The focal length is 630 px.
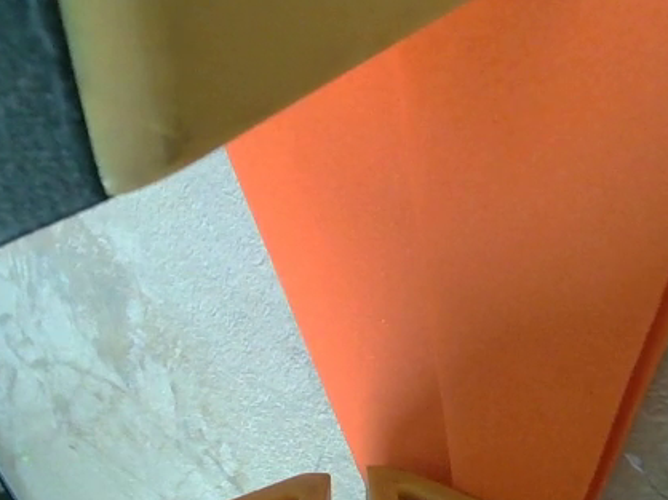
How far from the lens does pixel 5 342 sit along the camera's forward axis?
26.1cm

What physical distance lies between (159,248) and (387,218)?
2.84 inches

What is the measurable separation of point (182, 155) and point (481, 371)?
5.4 centimetres

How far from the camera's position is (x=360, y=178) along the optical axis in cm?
8.2

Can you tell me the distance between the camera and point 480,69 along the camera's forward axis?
0.07 metres

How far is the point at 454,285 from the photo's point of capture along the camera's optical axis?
0.253 feet

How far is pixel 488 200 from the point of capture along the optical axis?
0.07 metres

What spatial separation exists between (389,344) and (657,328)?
0.04m

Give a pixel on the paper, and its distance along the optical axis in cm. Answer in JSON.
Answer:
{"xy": [558, 210], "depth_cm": 6.5}

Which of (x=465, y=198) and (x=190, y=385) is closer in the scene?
(x=465, y=198)

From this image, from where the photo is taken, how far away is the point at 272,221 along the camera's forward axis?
100 millimetres

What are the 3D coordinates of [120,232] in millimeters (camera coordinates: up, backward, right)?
(4, -149, -50)

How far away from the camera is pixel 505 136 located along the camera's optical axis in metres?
0.07

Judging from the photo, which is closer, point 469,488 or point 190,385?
point 469,488

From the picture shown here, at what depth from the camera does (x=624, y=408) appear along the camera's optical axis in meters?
0.07

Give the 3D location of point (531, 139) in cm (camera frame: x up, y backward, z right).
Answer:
(1.1, -6.5, 2.0)

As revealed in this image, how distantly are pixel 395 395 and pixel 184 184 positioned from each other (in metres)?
0.06

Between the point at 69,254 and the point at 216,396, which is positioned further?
the point at 69,254
